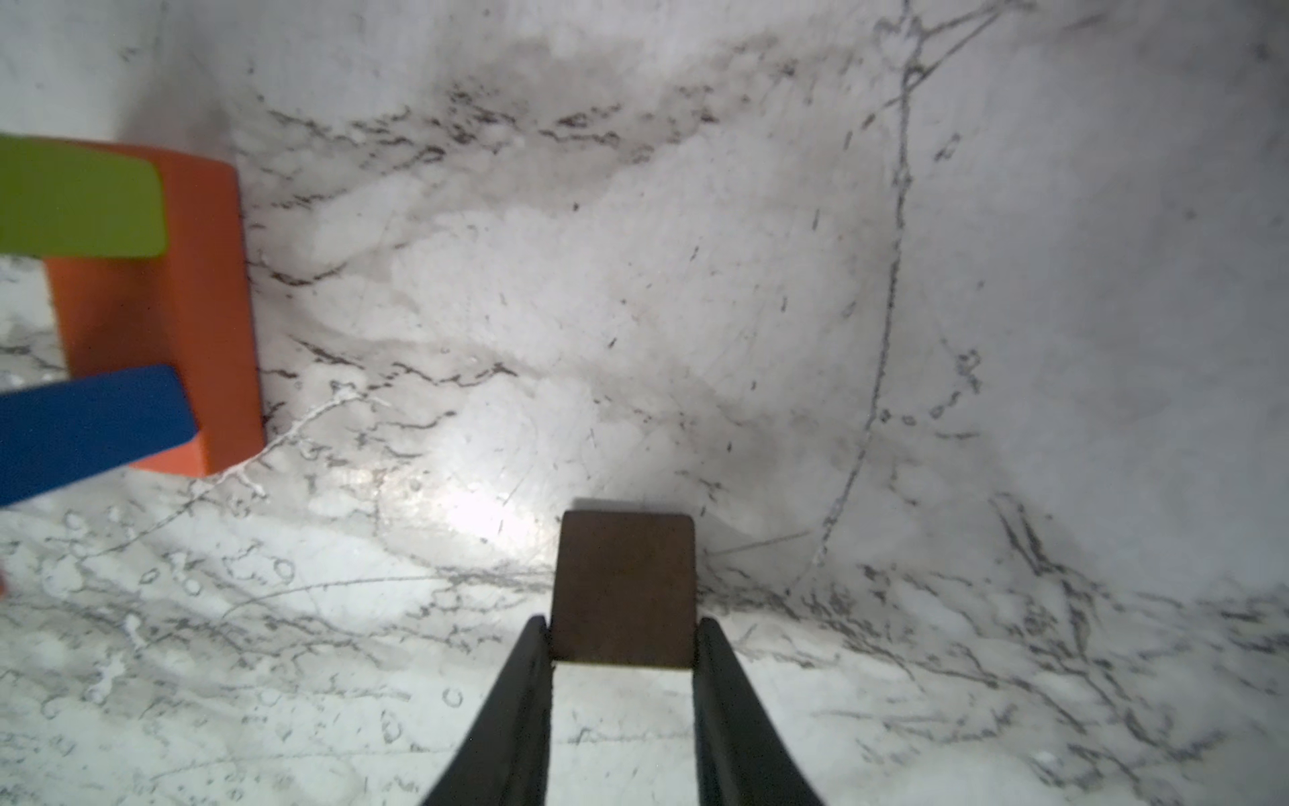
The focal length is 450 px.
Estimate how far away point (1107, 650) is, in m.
0.098
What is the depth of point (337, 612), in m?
0.117
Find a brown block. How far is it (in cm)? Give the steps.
Location: (624, 566)
Edges: (554, 585), (695, 592)
Size in the image = √((695 - 554)² + (592 - 585)²) = 141 px
Actual size ≈ 2.9 cm
Depth = focal length · actual size / size in the image = 450 · 2.9 / 141 = 9.3 cm
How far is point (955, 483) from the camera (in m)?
0.093
